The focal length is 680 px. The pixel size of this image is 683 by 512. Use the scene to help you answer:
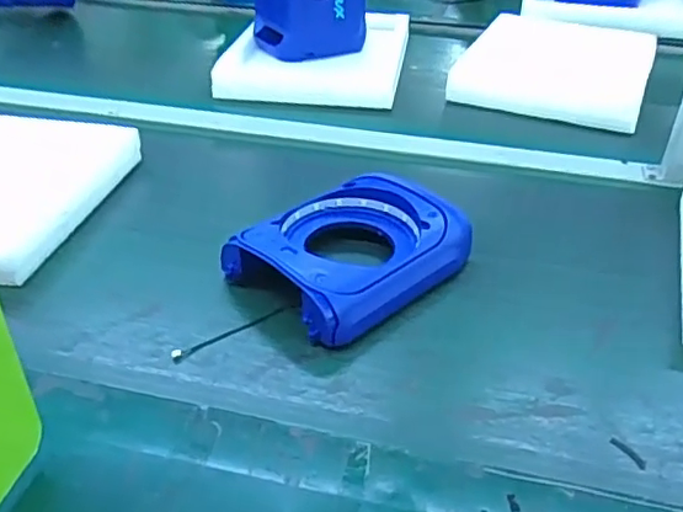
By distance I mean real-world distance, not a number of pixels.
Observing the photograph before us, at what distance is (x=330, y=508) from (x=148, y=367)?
21.2cm

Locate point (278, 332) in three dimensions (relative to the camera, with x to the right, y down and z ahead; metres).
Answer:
(-0.059, 0.072, 0.643)

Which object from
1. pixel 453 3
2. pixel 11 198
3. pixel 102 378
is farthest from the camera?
pixel 453 3

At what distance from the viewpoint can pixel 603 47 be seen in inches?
43.32

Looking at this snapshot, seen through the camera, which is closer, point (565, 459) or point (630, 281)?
point (565, 459)

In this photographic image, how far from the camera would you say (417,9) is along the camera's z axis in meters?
1.37

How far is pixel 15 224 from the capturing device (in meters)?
0.66

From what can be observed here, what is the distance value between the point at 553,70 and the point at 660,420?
64.3 centimetres

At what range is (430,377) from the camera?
1.981 ft

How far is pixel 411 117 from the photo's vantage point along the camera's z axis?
3.354ft

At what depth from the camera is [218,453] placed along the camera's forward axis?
520 millimetres

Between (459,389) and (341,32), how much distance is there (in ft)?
2.27

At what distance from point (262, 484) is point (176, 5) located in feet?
3.79

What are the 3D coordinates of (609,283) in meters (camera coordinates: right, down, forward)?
(0.274, 0.028, 0.699)

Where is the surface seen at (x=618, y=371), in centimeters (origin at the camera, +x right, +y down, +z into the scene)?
(24.5, 10.2, 60.6)

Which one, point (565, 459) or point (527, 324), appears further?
point (527, 324)

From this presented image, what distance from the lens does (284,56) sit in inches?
43.40

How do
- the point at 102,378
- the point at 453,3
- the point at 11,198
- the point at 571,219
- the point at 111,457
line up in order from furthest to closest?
the point at 453,3
the point at 571,219
the point at 11,198
the point at 102,378
the point at 111,457

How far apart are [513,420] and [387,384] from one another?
4.32 inches

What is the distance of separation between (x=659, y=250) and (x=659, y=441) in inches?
10.19

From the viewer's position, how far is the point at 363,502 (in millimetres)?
486

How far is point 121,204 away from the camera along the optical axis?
81.1cm

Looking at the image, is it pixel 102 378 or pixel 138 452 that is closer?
pixel 138 452
